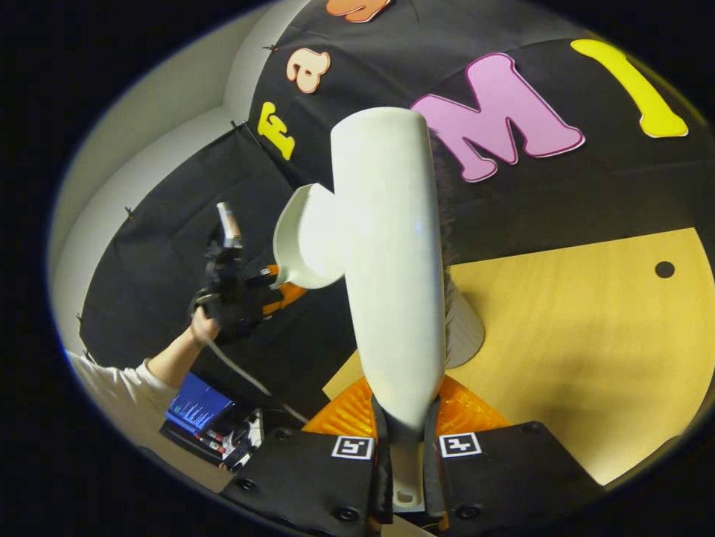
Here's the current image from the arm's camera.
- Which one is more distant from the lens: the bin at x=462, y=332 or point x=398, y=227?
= bin at x=462, y=332
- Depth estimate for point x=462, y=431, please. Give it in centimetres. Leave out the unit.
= 6.6
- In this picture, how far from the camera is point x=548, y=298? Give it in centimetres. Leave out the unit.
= 39.1
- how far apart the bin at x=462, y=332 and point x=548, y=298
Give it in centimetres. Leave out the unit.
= 22.1
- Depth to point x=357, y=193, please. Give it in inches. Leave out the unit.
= 3.1
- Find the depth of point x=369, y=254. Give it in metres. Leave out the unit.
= 0.081
